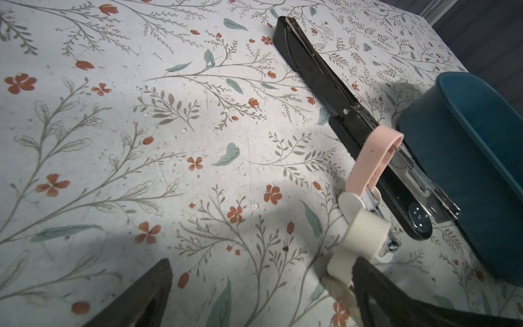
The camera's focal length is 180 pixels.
Lining the jaws up with the blue tray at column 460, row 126 requires a translation of 21.3 cm right and 3.3 cm up.
Along the tool axis, the blue tray sits beyond the tool tip by 12.6 cm.
